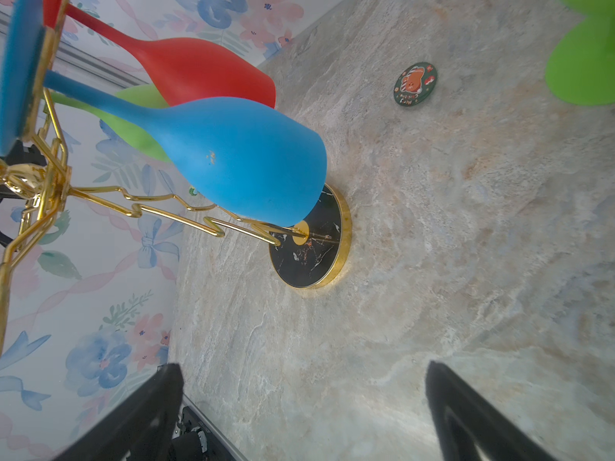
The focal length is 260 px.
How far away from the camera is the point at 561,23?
22.7cm

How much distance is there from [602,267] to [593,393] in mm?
86

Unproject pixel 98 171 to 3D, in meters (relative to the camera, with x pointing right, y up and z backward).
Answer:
(-0.534, 0.143, -0.652)

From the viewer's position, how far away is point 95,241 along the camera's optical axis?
64.0 cm

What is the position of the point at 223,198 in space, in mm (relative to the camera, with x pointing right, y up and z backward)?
(-58, 21, -175)

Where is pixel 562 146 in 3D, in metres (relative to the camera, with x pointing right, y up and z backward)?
(0.211, 0.065, -0.217)

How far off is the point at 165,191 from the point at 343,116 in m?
0.614

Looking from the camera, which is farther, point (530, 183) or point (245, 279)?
point (245, 279)

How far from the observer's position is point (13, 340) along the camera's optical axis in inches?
21.03

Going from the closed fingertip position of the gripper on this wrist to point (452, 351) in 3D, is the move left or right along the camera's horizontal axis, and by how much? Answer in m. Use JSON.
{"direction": "right", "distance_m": 0.143}

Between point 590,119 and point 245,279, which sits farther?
point 245,279

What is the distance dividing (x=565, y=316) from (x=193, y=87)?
13.79 inches

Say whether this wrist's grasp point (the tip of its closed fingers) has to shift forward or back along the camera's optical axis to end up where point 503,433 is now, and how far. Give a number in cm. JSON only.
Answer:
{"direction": "back", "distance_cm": 3.4}

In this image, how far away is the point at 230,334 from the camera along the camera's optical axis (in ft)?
1.683

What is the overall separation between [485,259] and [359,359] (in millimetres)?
177

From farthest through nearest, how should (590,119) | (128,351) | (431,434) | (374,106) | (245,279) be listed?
(128,351), (245,279), (374,106), (431,434), (590,119)

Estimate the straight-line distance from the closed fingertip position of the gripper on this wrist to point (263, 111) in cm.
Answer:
15.2

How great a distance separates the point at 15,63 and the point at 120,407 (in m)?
0.122

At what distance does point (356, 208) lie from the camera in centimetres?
34.8

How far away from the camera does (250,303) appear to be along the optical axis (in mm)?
482

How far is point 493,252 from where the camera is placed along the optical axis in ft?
0.786

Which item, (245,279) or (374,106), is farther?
(245,279)

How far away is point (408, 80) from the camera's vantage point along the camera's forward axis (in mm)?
311

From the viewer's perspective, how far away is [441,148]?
0.927ft

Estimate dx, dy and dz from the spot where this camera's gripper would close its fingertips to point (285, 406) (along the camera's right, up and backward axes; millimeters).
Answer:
(-30, -199, -295)

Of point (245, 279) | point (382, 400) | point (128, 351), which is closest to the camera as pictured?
point (382, 400)

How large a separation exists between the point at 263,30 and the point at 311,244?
16.74 inches
